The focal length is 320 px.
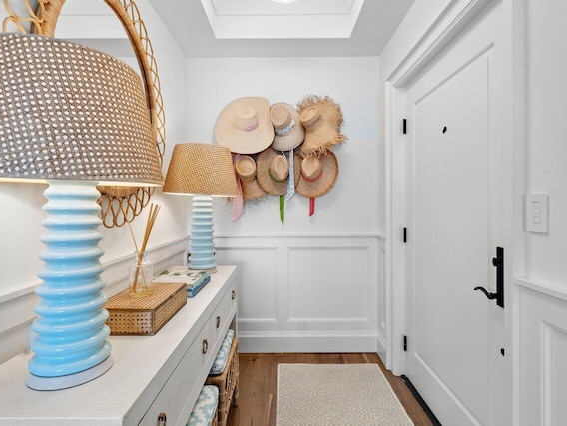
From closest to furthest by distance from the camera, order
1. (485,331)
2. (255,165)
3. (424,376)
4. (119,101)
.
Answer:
(119,101), (485,331), (424,376), (255,165)

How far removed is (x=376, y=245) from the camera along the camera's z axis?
97.0 inches

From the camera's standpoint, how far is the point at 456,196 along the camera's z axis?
1548 mm

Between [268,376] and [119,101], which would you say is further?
[268,376]

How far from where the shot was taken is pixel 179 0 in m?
1.76

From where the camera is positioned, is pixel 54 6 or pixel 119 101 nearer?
pixel 119 101

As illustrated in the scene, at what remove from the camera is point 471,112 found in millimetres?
1426

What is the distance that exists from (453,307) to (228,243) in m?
1.56

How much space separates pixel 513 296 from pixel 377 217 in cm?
140

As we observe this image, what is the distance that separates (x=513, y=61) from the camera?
1043 mm

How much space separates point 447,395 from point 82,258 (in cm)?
177

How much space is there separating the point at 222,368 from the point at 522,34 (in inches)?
66.7

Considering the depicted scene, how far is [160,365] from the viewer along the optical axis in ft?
2.63

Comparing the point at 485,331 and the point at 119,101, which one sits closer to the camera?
the point at 119,101

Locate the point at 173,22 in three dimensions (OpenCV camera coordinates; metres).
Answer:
(-0.68, -1.17, 1.96)

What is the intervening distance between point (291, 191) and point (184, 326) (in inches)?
57.4

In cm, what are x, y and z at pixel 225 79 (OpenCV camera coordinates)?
(-45, -102, 243)

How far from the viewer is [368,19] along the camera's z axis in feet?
6.47

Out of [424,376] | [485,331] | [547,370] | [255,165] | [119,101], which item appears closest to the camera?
[119,101]

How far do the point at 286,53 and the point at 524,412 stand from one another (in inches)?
94.1

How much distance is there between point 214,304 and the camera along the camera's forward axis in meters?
1.41

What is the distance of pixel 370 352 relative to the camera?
2464 millimetres

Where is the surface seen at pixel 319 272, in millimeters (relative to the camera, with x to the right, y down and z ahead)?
(282, 463, 2482)
